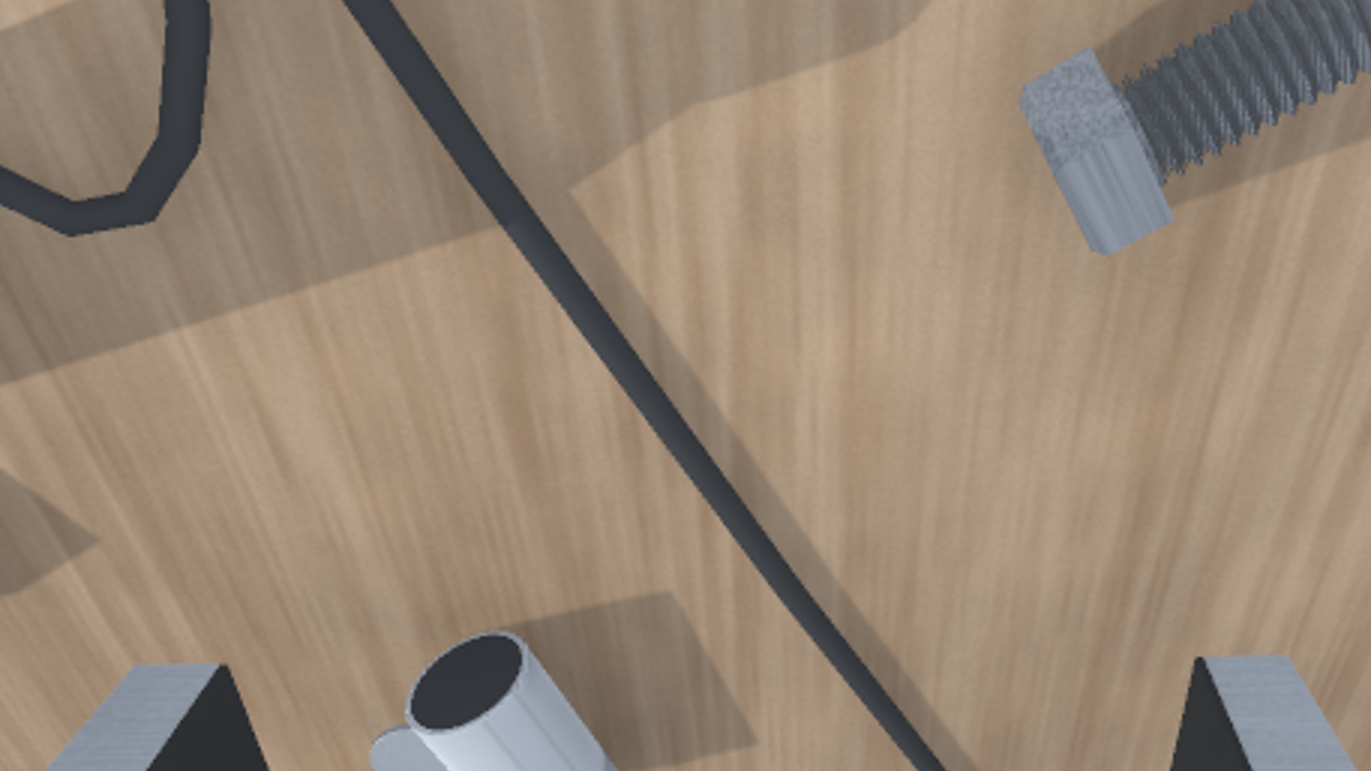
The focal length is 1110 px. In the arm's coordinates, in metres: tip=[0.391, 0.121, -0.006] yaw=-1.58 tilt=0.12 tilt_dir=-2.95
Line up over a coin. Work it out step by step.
Coin: at (412, 763)
Spot straight below the gripper: (742, 351)
Gap right in the image ≈ -0.080 m
Gap up in the image ≈ -0.104 m
Image right, in the arm's axes = (cos(yaw), sin(yaw)) = (cos(-1.58), sin(-1.58)) = (-0.009, -1.000)
Image up, in the arm's axes = (-sin(yaw), cos(yaw)) = (1.000, -0.009)
Move = gap right × image right + gap up × image up = -0.080 × (-0.009, -1.000) + (-0.104) × (1.000, -0.009) = (-0.103, 0.081) m
Target = tip + move = (0.391, 0.121) + (-0.103, 0.081) = (0.288, 0.202) m
Distance to move = √((-0.103)² + 0.081²) = 0.131 m
Lined up before the move (within 0.02 m)? 0.131 ≥ 0.02, so no
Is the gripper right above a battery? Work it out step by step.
Battery: at (520, 751)
Spot straight below the gripper: (742, 351)
Gap right in the image ≈ -0.046 m
Gap up in the image ≈ -0.073 m
Image right, in the arm's axes = (cos(yaw), sin(yaw)) = (cos(-1.58), sin(-1.58)) = (-0.009, -1.000)
Image up, in the arm's axes = (-sin(yaw), cos(yaw)) = (1.000, -0.009)
Move = gap right × image right + gap up × image up = -0.046 × (-0.009, -1.000) + (-0.073) × (1.000, -0.009) = (-0.073, 0.047) m
Target = tip + move = (0.391, 0.121) + (-0.073, 0.047) = (0.318, 0.168) m
Distance to move = √((-0.073)² + 0.047²) = 0.087 m
Lined up (within 0.02 m)? 0.087 ≥ 0.02, so no
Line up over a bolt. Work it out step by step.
Bolt: at (1348, 16)
Spot straight below the gripper: (742, 351)
Gap right in the image ≈ 0.077 m
Gap up in the image ≈ 0.058 m
Image right, in the arm's axes = (cos(yaw), sin(yaw)) = (cos(-1.58), sin(-1.58)) = (-0.009, -1.000)
Image up, in the arm's axes = (-sin(yaw), cos(yaw)) = (1.000, -0.009)
Move = gap right × image right + gap up × image up = 0.077 × (-0.009, -1.000) + 0.058 × (1.000, -0.009) = (0.057, -0.078) m
Target = tip + move = (0.391, 0.121) + (0.057, -0.078) = (0.448, 0.043) m
Distance to move = √(0.057² + (-0.078)²) = 0.097 m
Lined up before the move (within 0.02 m)? 0.097 ≥ 0.02, so no
